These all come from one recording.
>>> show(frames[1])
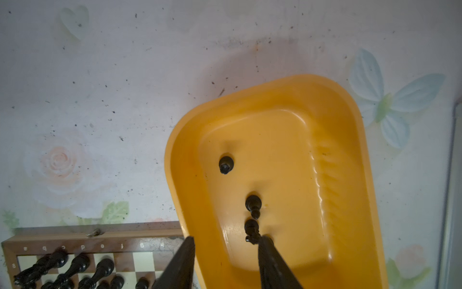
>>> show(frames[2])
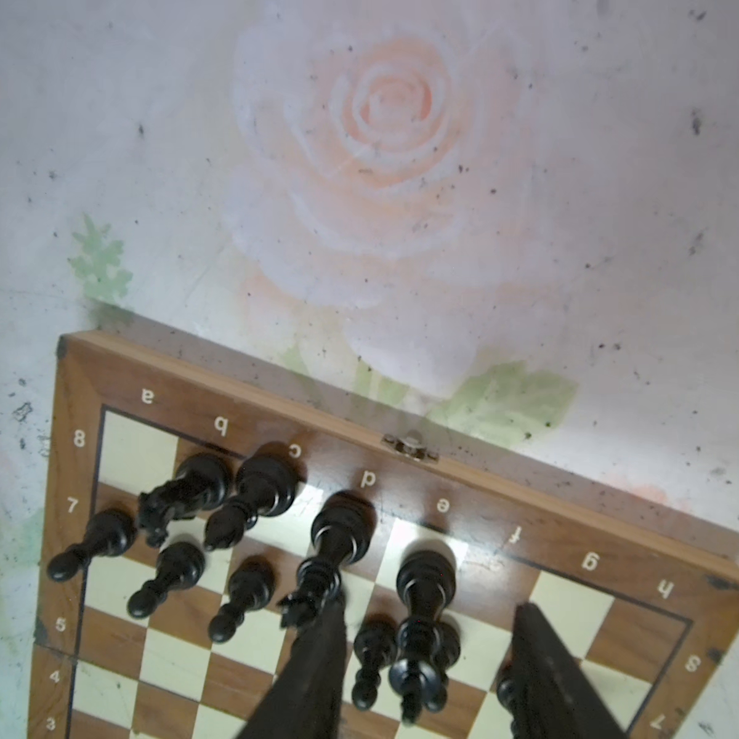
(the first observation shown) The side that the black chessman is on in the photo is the left.
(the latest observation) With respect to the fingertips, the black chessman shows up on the left side of the frame.
